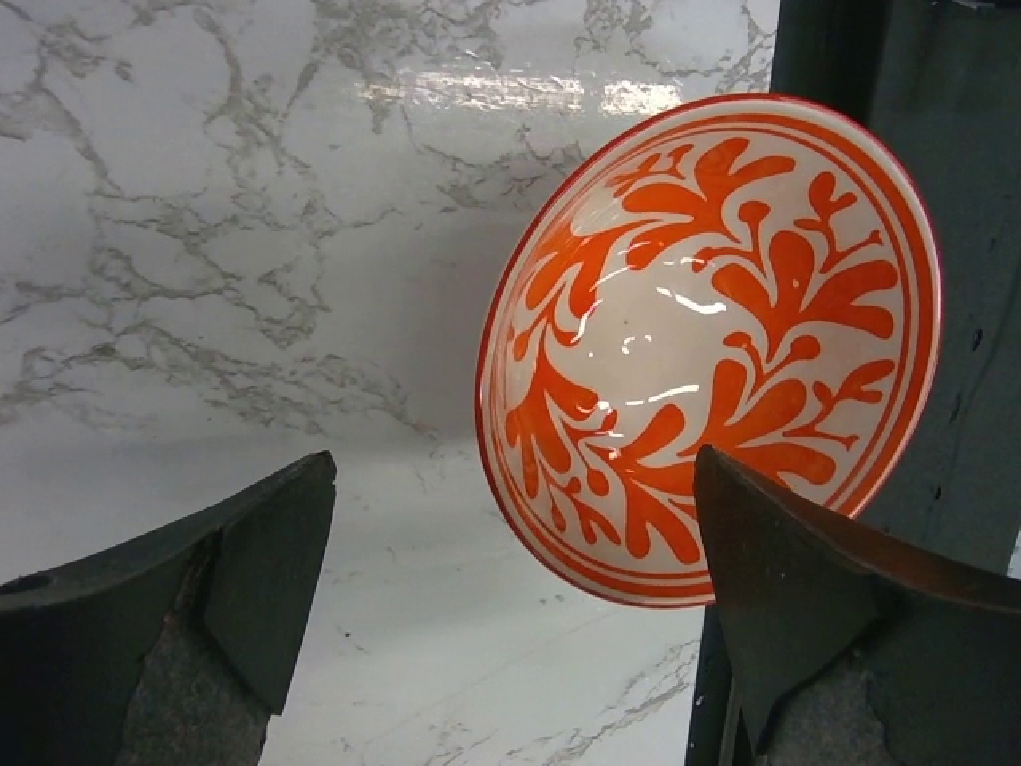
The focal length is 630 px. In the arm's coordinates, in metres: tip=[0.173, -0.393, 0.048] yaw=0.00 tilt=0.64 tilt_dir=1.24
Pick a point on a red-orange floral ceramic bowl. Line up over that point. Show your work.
Red-orange floral ceramic bowl: pixel (725, 286)
Spot straight below the gripper: (512, 463)
Error right in the image ≈ 0.066 m
Error up in the image ≈ 0.038 m
Image right, in the arm's axes = (cos(yaw), sin(yaw)) = (cos(0.00), sin(0.00)) = (1.000, 0.000)
Image up, in the arm's axes = (-sin(yaw), cos(yaw)) = (0.000, 1.000)
Move = error right · image right + error up · image up = 0.066 · (1.000, 0.000) + 0.038 · (0.000, 1.000) = (0.066, 0.038) m
New position = tip + move = (0.173, -0.393) + (0.066, 0.038) = (0.239, -0.355) m
Distance to move = √(0.066² + 0.038²) = 0.076 m
Lined up before the move (within 0.02 m)? 0.076 ≥ 0.02, so no
